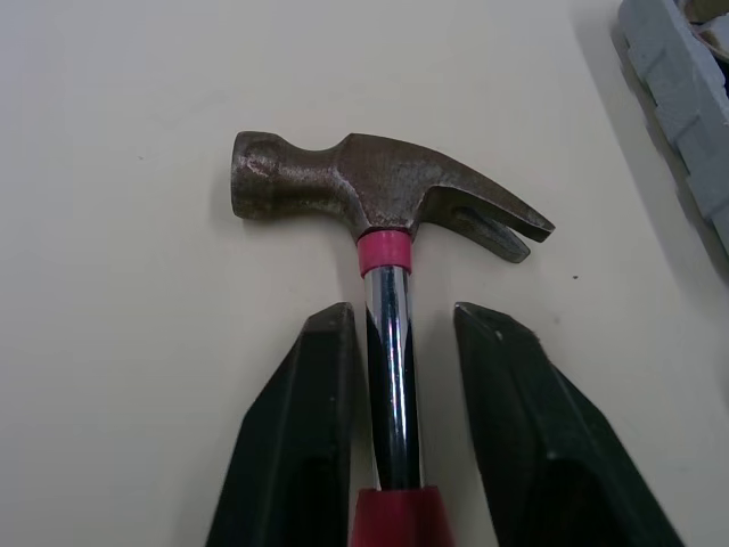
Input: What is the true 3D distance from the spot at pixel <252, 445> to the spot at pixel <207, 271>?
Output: ~5.5 centimetres
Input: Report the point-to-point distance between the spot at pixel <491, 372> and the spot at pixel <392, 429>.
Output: ~2.2 centimetres
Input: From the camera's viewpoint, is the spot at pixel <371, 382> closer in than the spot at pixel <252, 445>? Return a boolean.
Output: false
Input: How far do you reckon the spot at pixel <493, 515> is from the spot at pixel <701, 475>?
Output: ~5.7 centimetres
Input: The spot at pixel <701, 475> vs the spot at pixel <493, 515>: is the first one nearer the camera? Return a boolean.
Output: false
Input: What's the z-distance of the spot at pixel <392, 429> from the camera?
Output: ~8.5 centimetres
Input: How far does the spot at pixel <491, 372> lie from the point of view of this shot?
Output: ~7.8 centimetres
